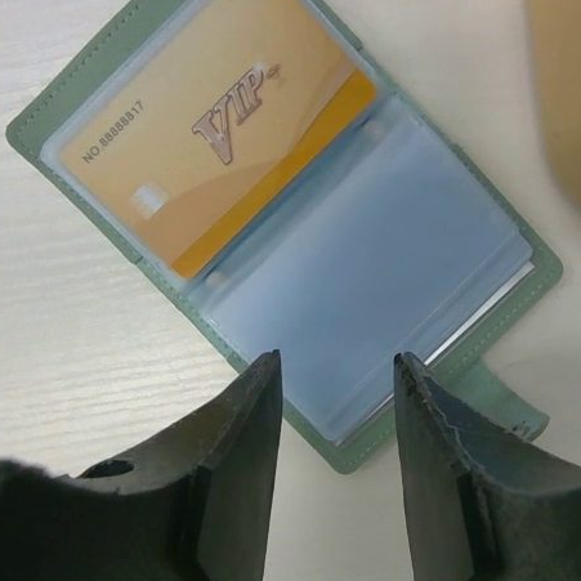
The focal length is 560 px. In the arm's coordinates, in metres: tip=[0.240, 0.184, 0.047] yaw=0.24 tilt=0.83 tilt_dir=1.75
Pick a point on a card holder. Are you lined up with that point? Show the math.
Card holder: at (384, 262)
Spot straight below the gripper: (330, 344)
Offset right in the picture ≈ 0.018 m
Offset up in the picture ≈ 0.027 m
Picture right, in the arm's axes = (cos(yaw), sin(yaw)) = (cos(0.24), sin(0.24)) = (0.971, 0.238)
Picture up, in the arm's axes = (-sin(yaw), cos(yaw)) = (-0.238, 0.971)
Move = offset right · picture right + offset up · picture up = 0.018 · (0.971, 0.238) + 0.027 · (-0.238, 0.971) = (0.011, 0.031) m
Target = tip + move = (0.240, 0.184) + (0.011, 0.031) = (0.251, 0.215) m
Length of the move = √(0.011² + 0.031²) = 0.033 m
Lined up (within 0.02 m)? 0.033 ≥ 0.02, so no
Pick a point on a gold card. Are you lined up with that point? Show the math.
Gold card: at (247, 92)
Spot straight below the gripper: (330, 344)
Offset right in the picture ≈ -0.025 m
Offset up in the picture ≈ 0.078 m
Picture right, in the arm's axes = (cos(yaw), sin(yaw)) = (cos(0.24), sin(0.24)) = (0.971, 0.238)
Picture up, in the arm's axes = (-sin(yaw), cos(yaw)) = (-0.238, 0.971)
Move = offset right · picture right + offset up · picture up = -0.025 · (0.971, 0.238) + 0.078 · (-0.238, 0.971) = (-0.043, 0.070) m
Target = tip + move = (0.240, 0.184) + (-0.043, 0.070) = (0.197, 0.254) m
Length of the move = √((-0.043)² + 0.070²) = 0.082 m
Lined up (within 0.02 m)? 0.082 ≥ 0.02, so no
